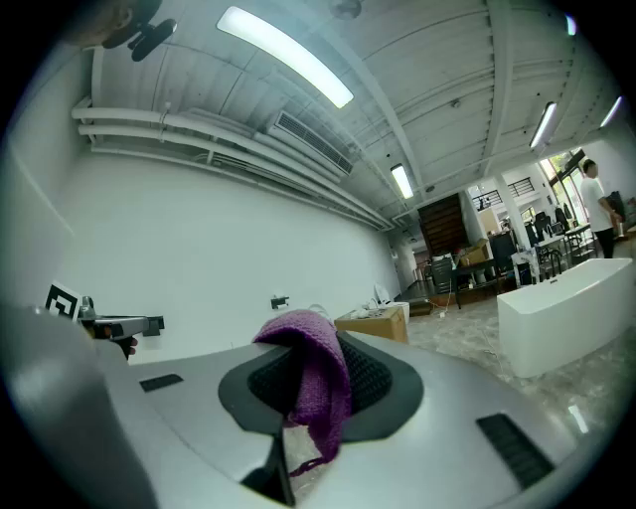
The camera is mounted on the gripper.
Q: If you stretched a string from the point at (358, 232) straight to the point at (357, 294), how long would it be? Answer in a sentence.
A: The estimated distance from the point at (357, 294) to the point at (358, 232) is 138 centimetres.
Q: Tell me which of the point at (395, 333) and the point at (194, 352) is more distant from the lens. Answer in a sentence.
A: Of the point at (395, 333) and the point at (194, 352), the one farther from the camera is the point at (395, 333).
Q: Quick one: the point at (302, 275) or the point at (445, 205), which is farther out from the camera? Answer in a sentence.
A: Given the point at (445, 205) and the point at (302, 275), the farther one from the lens is the point at (445, 205).
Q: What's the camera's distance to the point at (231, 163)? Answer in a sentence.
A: The point at (231, 163) has a depth from the camera of 120 centimetres.
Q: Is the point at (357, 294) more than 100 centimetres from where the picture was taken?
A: yes
